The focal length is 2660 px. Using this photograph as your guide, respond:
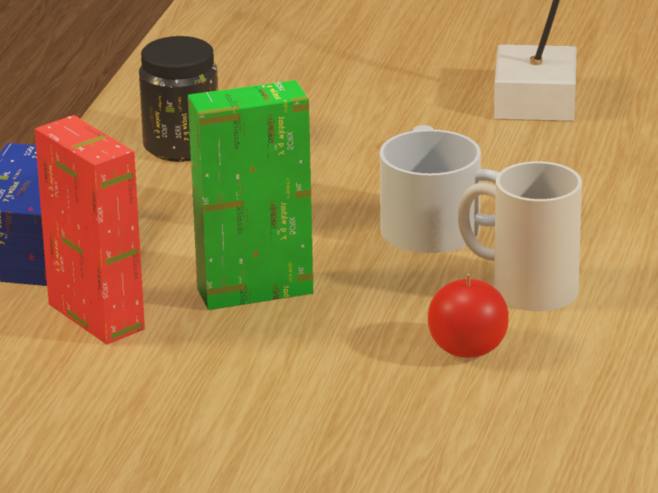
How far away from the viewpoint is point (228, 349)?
84.38 inches

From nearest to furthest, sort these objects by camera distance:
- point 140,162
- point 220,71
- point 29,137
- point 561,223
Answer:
point 561,223 < point 140,162 < point 220,71 < point 29,137

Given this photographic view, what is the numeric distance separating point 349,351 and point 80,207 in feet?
0.801

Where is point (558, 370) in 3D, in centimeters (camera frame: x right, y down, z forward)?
(18.1, 9.8, 210.7)

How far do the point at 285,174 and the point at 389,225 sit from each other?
0.524 feet

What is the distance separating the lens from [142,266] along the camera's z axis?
7.433 ft

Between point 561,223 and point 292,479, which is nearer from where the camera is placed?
point 292,479

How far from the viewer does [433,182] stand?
2245 millimetres

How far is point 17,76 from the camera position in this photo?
14.825ft

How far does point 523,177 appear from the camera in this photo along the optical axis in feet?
7.221

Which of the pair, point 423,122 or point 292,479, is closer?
point 292,479

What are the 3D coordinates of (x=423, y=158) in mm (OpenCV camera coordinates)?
(82, -77, 2327)

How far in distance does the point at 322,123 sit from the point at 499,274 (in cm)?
36.7

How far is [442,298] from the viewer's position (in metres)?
2.103

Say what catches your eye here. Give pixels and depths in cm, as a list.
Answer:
- box (252, 194): 215.8 cm
- mug (429, 190): 224.8 cm

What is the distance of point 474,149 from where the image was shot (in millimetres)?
2289

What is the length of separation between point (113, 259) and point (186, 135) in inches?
12.55

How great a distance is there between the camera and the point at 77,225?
2126mm
